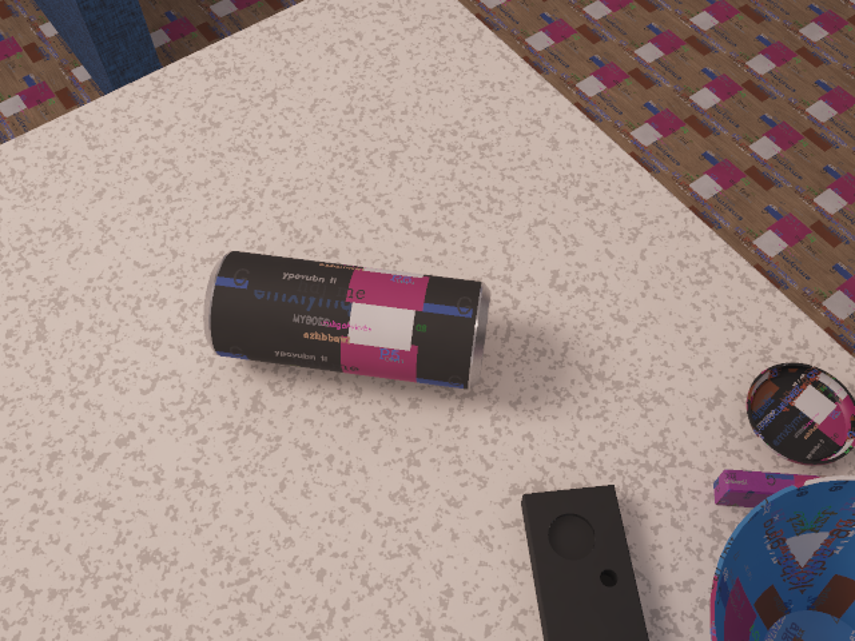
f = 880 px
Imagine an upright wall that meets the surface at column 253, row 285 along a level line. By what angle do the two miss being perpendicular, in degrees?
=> 7 degrees.
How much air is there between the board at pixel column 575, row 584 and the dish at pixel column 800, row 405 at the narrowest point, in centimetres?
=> 7.7 cm.
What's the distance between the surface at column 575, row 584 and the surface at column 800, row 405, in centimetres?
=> 15.2 cm.
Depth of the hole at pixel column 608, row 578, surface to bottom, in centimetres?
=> 1.0 cm.
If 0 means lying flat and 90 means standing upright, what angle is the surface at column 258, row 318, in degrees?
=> 41 degrees.
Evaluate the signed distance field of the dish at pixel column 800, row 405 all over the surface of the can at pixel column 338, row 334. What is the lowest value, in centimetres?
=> 13.1 cm.
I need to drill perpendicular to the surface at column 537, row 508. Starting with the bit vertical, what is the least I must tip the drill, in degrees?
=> 0 degrees.
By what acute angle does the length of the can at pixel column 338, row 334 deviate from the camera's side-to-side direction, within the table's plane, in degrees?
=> 9 degrees.
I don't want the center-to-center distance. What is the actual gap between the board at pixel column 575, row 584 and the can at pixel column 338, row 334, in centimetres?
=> 5.6 cm.
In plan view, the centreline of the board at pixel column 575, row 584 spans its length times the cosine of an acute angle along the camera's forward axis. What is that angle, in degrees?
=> 6 degrees.
